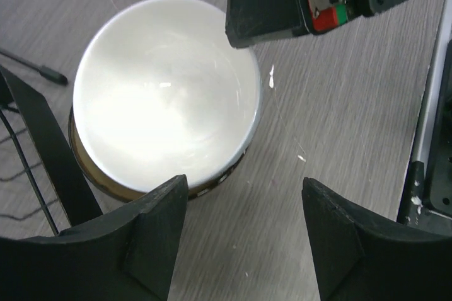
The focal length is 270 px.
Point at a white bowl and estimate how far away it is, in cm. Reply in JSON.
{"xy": [168, 94], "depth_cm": 19.4}
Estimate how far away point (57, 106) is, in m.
0.259
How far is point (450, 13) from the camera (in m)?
0.311
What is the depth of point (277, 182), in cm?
24.5
